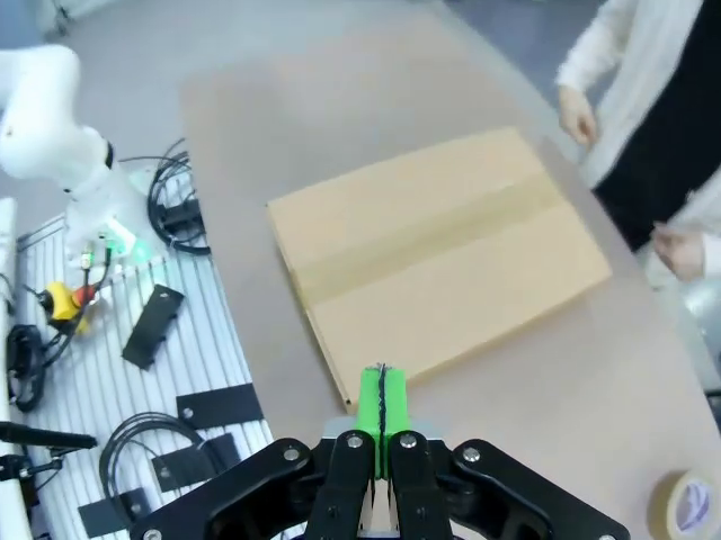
**Quick one: depth of pixel 668,486? I need it in centimetres. No need to be exact. Format: JSON**
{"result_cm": 40}

**is pixel 478,45 more distant from the lens than pixel 490,240
Format: JSON**
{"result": true}

**Which one's further back, pixel 468,431 or pixel 247,38? Format: JSON**
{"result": "pixel 247,38"}

**Find which of pixel 455,125 and pixel 335,20 lies farther from the camera. Format: JSON**
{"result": "pixel 335,20"}

**Measure the straight-line distance from pixel 490,240 to pixel 668,486. I need it in centimetres. No need to be exact. Format: JSON**
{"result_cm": 44}

**How far apart are pixel 455,125 and pixel 247,38 in real space, point to point? I need it in centimetres. No need to be exact. Format: JSON**
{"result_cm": 207}

